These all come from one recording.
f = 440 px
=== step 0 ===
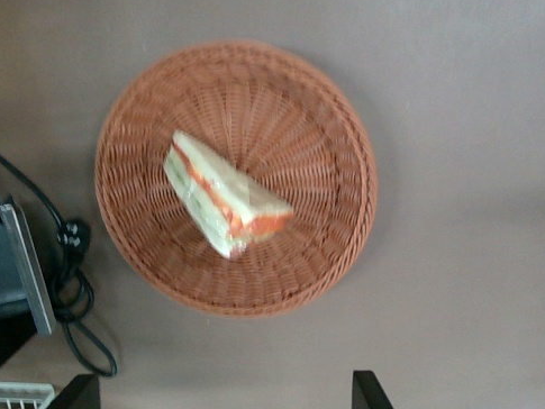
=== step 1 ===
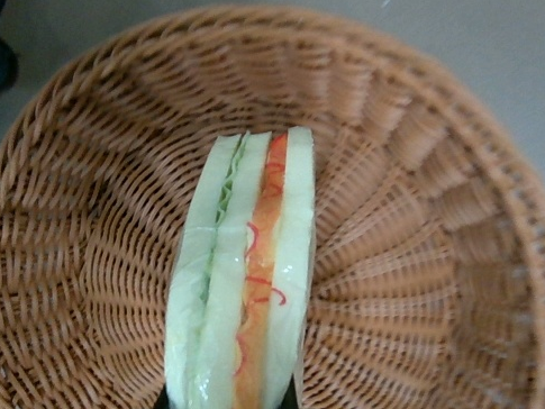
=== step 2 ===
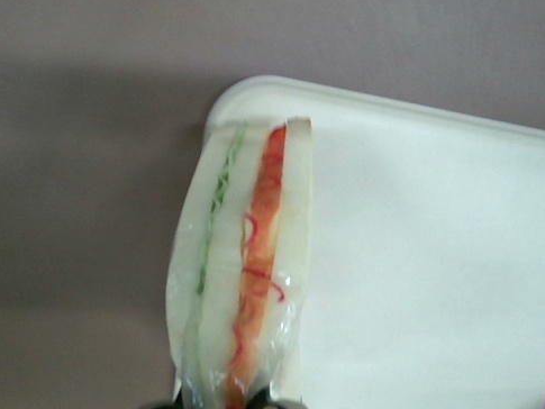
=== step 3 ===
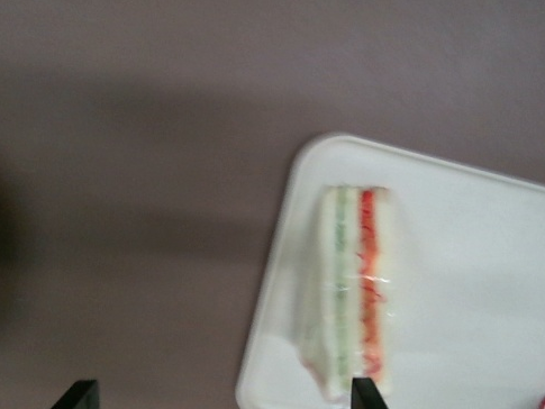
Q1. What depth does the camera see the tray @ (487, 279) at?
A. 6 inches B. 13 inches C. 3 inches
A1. B.

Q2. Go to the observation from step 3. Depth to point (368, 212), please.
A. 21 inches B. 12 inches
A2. B.

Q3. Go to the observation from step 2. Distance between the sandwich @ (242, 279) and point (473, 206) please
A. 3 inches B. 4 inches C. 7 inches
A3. C.

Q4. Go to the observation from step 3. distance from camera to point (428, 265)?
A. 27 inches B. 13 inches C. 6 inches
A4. B.

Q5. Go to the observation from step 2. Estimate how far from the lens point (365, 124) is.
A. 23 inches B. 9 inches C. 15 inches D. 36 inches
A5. B.

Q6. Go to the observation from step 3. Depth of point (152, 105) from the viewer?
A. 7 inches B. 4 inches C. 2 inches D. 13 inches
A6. D.

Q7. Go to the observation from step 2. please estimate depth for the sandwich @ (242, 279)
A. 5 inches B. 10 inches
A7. A.

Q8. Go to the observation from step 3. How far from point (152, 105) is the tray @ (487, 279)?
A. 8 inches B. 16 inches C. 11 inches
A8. C.

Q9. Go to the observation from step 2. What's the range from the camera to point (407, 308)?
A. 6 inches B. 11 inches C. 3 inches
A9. B.

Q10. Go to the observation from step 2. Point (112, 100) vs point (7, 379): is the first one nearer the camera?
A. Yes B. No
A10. A.

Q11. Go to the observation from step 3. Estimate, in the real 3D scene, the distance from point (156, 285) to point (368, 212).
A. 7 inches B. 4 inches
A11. A.

